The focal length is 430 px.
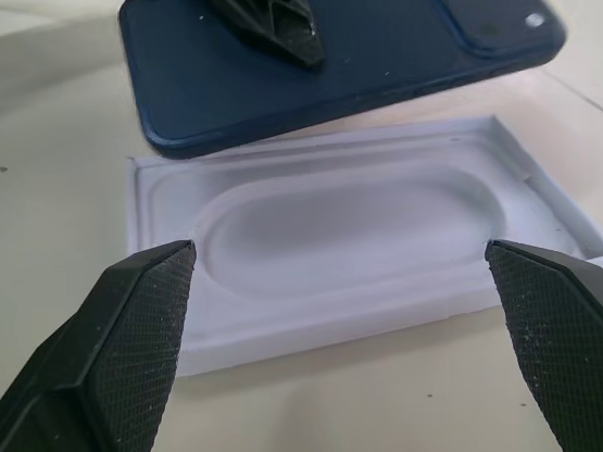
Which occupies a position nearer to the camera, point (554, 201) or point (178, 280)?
point (178, 280)

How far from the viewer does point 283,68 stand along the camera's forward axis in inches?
5.74

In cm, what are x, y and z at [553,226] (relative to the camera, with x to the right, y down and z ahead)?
(11.6, 0.0, 19.4)

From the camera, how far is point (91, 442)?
5.9 cm

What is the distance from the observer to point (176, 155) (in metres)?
0.141

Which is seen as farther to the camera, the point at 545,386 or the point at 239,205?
the point at 239,205

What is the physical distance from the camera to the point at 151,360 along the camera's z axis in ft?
0.240

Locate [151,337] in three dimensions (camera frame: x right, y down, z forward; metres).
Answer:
(-0.026, 0.019, 0.074)

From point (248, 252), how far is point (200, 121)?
6.1 centimetres

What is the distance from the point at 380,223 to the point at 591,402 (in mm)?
130

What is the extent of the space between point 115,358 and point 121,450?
0.044 feet

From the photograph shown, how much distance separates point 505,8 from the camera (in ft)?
0.521

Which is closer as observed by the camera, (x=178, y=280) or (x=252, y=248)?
(x=178, y=280)

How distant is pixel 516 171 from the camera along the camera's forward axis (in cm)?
21.6

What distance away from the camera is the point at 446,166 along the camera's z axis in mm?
213

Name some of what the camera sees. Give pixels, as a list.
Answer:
- phone (342,42)

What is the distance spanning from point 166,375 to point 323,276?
9.8 centimetres

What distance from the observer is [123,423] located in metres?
0.063
